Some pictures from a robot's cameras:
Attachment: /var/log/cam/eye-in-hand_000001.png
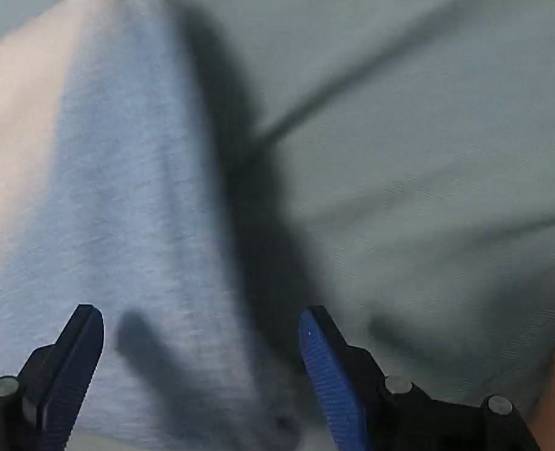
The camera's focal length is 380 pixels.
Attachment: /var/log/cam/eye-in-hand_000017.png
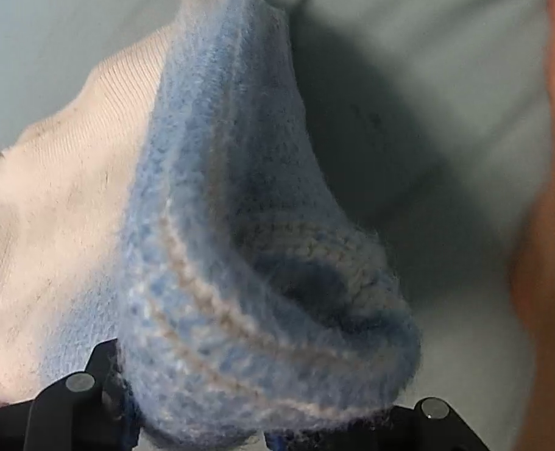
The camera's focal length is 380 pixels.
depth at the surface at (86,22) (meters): 0.263
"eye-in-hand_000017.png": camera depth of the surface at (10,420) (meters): 0.056
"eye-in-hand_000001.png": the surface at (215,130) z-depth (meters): 0.154
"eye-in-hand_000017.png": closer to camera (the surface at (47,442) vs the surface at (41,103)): surface at (47,442)
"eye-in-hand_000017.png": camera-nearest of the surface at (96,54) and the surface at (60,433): surface at (60,433)
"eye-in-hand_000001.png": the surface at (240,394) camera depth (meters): 0.116
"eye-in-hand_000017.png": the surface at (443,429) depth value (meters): 0.069
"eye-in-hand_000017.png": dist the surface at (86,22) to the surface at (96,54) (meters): 0.043
